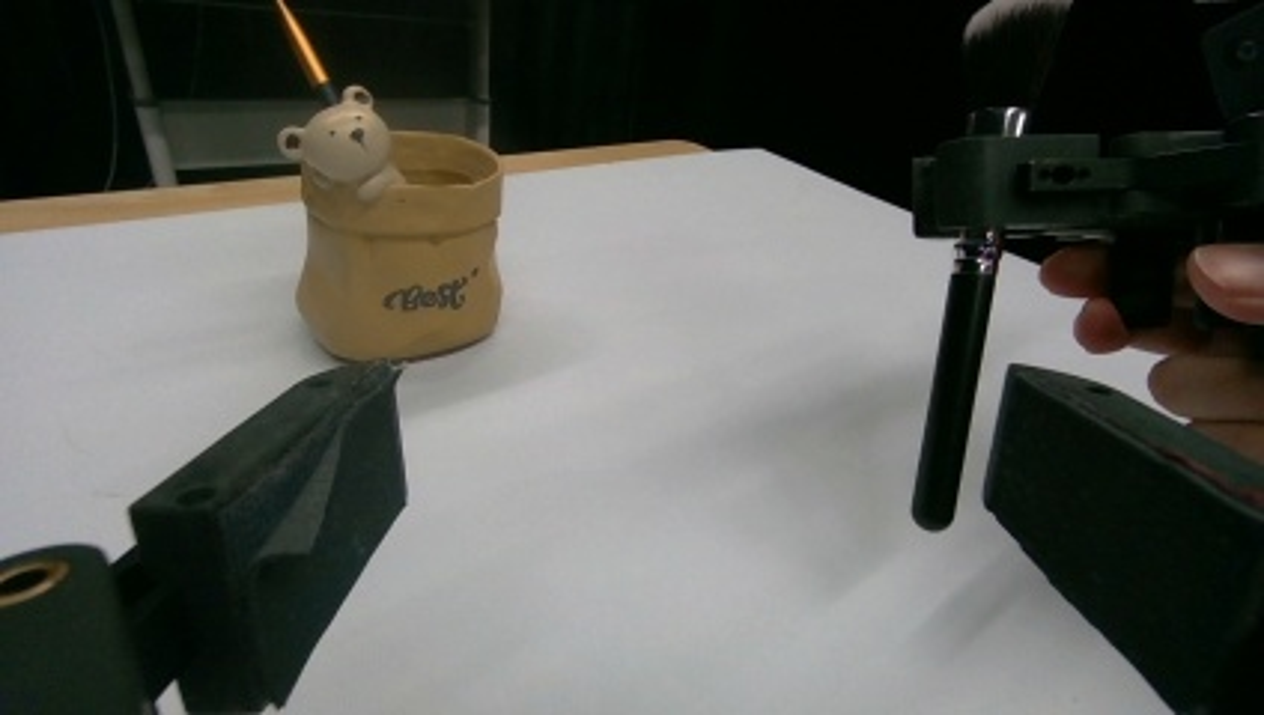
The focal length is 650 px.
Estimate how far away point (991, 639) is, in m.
0.20
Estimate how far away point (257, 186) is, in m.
0.45
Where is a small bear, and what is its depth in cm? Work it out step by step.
Pixel: (341, 144)
Edges: (313, 176), (385, 128)
Apparent span = sqrt((385 - 313)^2 + (176 - 128)^2) = 87 px
Physical span: about 2.9 cm
Depth = focal length * physical span / apparent span = 650 * 2.9 / 87 = 21.7 cm
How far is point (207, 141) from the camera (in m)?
1.48
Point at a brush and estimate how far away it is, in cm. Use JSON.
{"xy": [997, 43], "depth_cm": 17.6}
